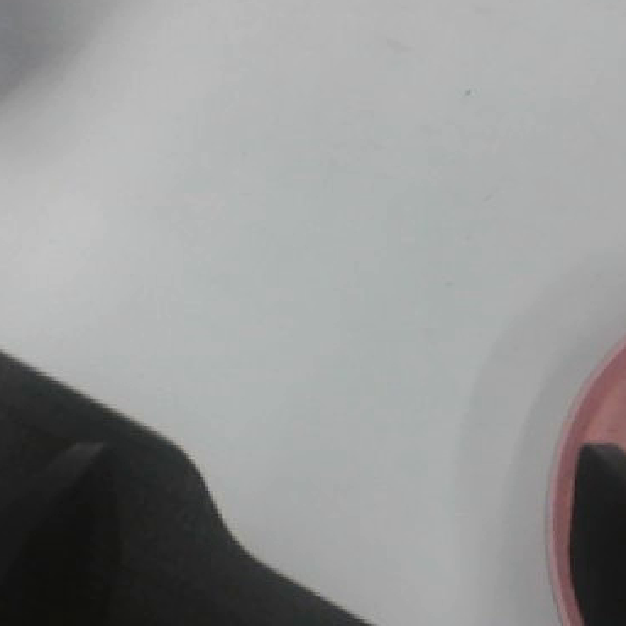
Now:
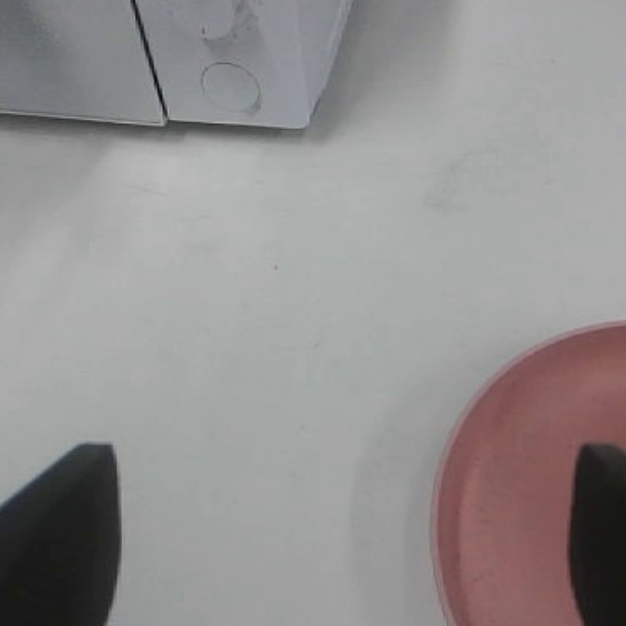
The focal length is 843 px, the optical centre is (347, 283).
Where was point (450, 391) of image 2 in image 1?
[617, 289]
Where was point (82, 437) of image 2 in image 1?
[232, 221]
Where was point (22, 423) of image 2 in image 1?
[178, 189]
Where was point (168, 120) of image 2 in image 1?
out of view
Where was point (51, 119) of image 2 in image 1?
out of view
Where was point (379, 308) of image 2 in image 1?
[568, 172]
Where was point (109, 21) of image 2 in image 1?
out of view
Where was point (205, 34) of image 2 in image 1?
out of view
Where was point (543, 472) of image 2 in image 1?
out of view
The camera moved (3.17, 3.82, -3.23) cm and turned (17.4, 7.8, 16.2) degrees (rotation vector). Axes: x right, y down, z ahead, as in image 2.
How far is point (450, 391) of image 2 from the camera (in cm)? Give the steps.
Match in image 1: (617, 289)
Lens distortion: small
Without the rotation = (617, 289) rotated by (-17.4, -7.8, -16.2) degrees = (530, 484)
Shift in y = 484 − 391 = 93 px
Pixels from centre = 484 − 283 = 201 px
Depth = (focal length × move down − pixels from centre × move ahead) ÷ shift = (843 × 3.82 − 201 × (-3.23)) ÷ 93 = (3220.26 − (-649.23)) ÷ 93 = 3869.49 ÷ 93 = 41.6 cm
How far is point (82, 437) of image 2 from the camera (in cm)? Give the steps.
Match in image 1: (232, 221)
Lens distortion: small
Without the rotation = (232, 221) rotated by (-17.4, -7.8, -16.2) degrees = (131, 534)
Shift in y = 534 − 437 = 97 px
Pixels from centre = 534 − 283 = 251 px
Depth = (focal length × move down − pixels from centre × move ahead) ÷ shift = (843 × 3.82 − 251 × (-3.23)) ÷ 97 = (3220.26 − (-810.73)) ÷ 97 = 4030.99 ÷ 97 = 41.6 cm
